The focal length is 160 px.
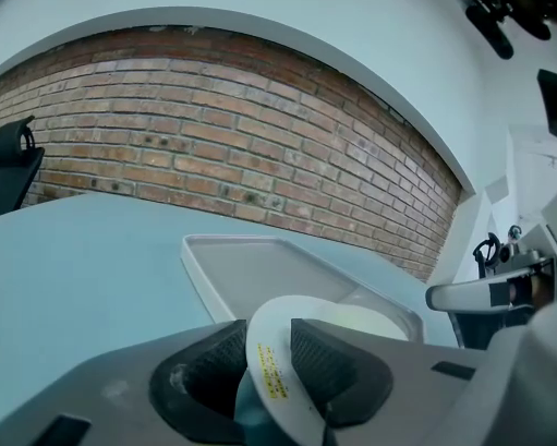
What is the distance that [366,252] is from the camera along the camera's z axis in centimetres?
66.8

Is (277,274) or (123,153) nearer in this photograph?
(277,274)

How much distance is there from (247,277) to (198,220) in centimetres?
30.4

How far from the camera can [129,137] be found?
422 mm

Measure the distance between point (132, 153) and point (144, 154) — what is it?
5.0 centimetres

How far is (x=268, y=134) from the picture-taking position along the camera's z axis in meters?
0.551

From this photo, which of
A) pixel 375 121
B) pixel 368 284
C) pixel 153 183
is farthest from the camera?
pixel 375 121

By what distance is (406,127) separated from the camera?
0.683 m

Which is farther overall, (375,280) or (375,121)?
(375,121)

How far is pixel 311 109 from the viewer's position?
565 mm

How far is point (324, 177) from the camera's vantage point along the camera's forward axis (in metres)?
0.638

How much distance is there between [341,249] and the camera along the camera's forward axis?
23.24 inches

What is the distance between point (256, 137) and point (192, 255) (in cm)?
49.5

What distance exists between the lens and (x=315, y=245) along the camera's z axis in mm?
523

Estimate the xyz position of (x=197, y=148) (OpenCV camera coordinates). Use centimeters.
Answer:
(-26.8, -25.6, 50.2)

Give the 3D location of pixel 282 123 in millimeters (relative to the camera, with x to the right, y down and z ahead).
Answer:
(19, -358, 554)

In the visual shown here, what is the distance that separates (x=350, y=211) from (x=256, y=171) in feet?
1.420

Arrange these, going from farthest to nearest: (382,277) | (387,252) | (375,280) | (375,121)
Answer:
1. (387,252)
2. (375,121)
3. (382,277)
4. (375,280)

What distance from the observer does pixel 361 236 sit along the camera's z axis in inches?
29.46

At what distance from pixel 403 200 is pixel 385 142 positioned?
12.67 inches

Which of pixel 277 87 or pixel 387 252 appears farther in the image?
pixel 387 252

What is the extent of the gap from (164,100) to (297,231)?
69.5cm

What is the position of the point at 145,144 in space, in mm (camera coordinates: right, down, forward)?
(-450, -283, 447)
